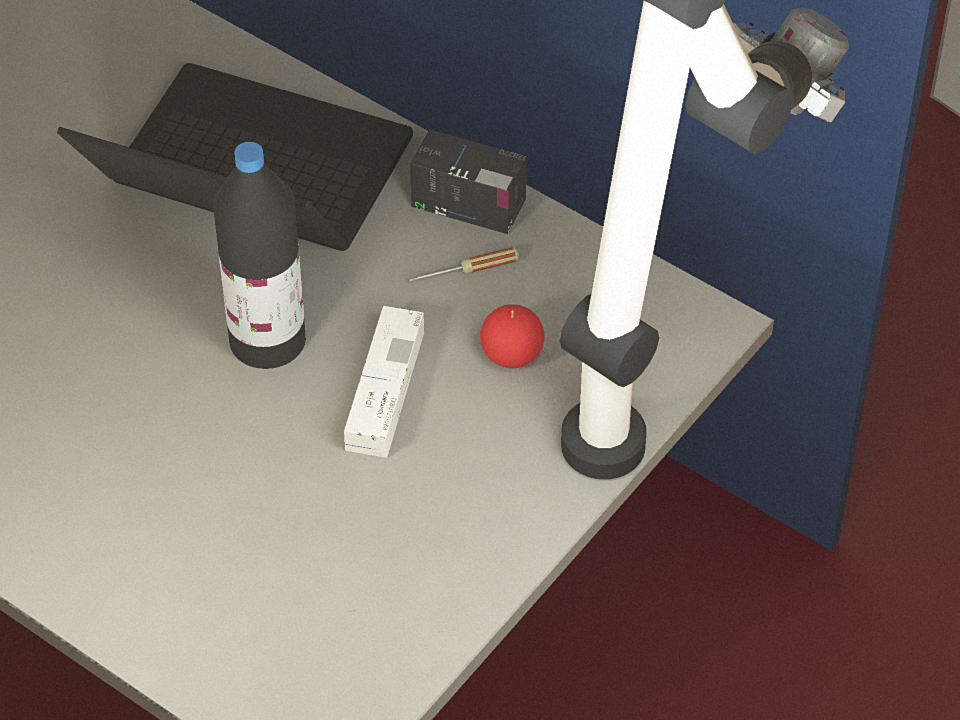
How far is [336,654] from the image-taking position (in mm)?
2744

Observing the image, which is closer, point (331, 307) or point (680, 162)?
point (331, 307)

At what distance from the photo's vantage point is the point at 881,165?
313.8cm

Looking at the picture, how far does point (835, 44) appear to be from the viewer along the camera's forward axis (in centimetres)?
272.7

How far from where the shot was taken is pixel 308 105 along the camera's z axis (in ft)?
10.60

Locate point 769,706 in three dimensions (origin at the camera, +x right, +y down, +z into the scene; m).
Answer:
(0.395, 0.472, 3.577)

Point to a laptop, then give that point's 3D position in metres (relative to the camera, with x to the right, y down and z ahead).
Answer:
[291, 138], at (-0.230, -0.270, 3.196)

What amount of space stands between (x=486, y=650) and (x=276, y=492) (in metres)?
0.30

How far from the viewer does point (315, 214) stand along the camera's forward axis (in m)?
2.94

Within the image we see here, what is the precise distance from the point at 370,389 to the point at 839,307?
2.434 feet

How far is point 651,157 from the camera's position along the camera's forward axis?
8.388 feet

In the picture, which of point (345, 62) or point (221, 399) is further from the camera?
point (345, 62)

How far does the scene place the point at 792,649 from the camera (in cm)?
363.4

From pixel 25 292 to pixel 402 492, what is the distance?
0.53 metres

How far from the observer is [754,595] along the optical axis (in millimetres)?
3691

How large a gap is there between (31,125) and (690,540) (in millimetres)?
1140

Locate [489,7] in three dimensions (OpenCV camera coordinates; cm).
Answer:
(1.2, -45.9, 341.7)
